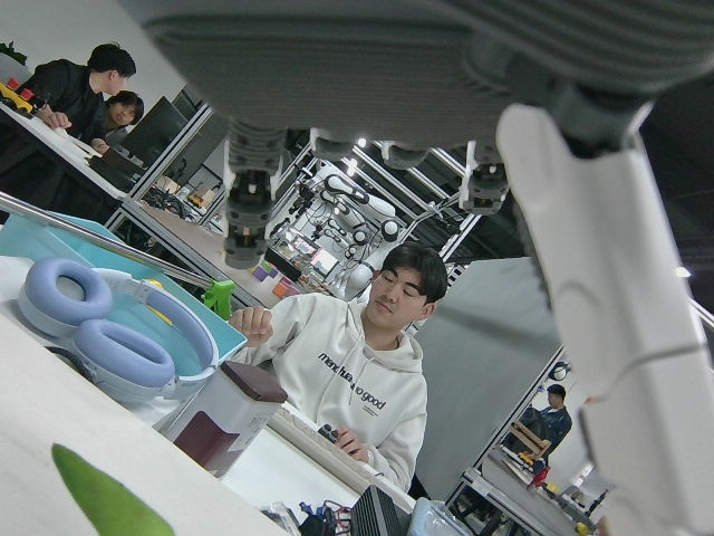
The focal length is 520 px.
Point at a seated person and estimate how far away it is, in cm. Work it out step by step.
Pixel: (357, 370)
Opposite edges: (340, 300), (412, 477)
Size in the image = √((412 - 340)² + (477 - 300)²) = 191 px
Real size ≈ 50.9 cm
Distance from the camera = focal length × real size / size in the image = 520 × 50.9 / 191 = 138.6 cm
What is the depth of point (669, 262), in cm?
6.9
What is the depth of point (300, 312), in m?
1.42
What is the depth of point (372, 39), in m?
0.08
